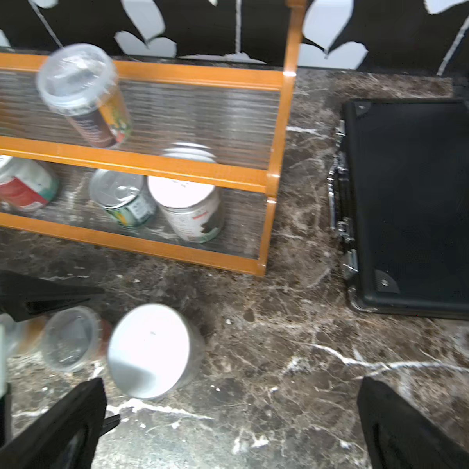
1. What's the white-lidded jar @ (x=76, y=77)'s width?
6.1 centimeters
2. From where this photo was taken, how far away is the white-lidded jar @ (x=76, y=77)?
24.3 centimeters
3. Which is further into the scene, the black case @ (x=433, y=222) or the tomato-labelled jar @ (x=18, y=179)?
the tomato-labelled jar
